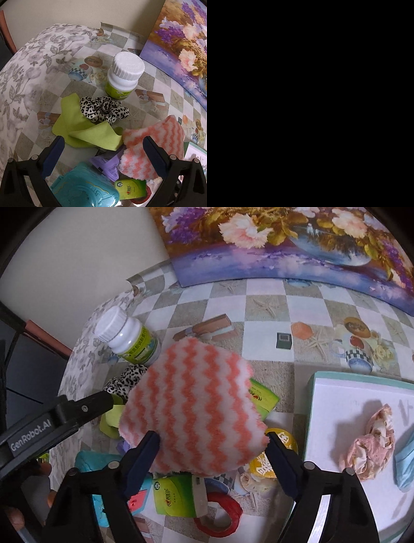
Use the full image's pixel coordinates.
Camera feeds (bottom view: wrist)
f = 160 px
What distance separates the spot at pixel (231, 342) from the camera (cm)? 20.4 centimeters
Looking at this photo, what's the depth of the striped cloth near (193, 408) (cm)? 10.4 centimeters
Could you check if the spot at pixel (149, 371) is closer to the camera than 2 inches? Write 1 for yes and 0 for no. 0
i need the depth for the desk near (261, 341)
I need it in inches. 7.5 inches
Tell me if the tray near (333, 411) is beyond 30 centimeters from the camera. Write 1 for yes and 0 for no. 0
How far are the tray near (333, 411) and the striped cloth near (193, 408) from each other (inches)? 5.9 inches
